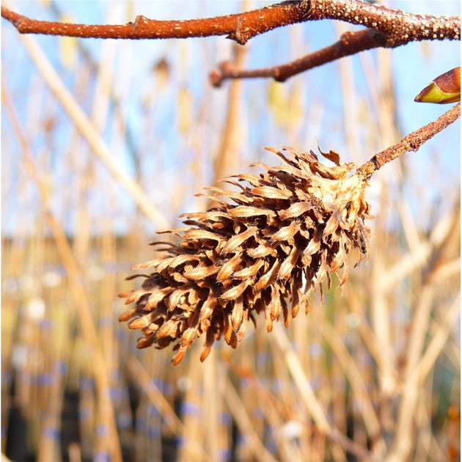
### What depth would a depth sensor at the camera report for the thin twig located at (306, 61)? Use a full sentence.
Seen from the camera, the thin twig located at (306, 61) lies at a depth of 8.7 cm.

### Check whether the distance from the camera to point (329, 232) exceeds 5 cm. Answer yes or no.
yes

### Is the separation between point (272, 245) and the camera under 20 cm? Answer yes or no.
yes

